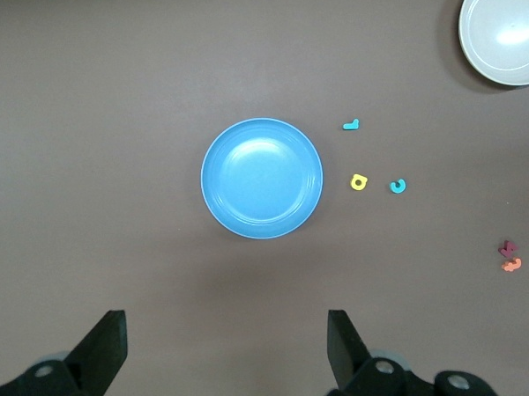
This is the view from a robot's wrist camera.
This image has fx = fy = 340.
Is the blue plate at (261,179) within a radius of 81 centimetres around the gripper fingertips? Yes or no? Yes
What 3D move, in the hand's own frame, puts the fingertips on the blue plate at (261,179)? Right 2.9 centimetres, up 4.1 centimetres, forward 41.3 centimetres
